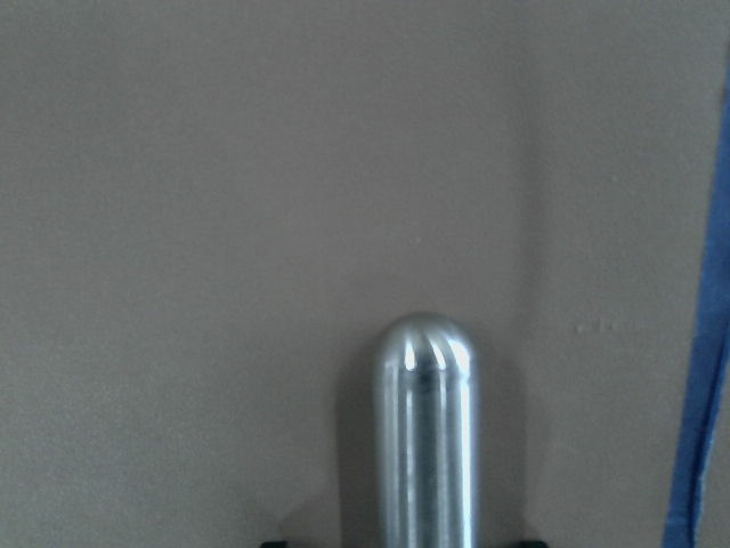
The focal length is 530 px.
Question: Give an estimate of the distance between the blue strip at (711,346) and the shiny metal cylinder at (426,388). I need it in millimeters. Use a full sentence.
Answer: The vector from the blue strip at (711,346) to the shiny metal cylinder at (426,388) has a length of 72 millimetres.

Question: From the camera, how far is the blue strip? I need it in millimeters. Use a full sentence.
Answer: Along the camera's viewing axis, the blue strip is 130 millimetres out.

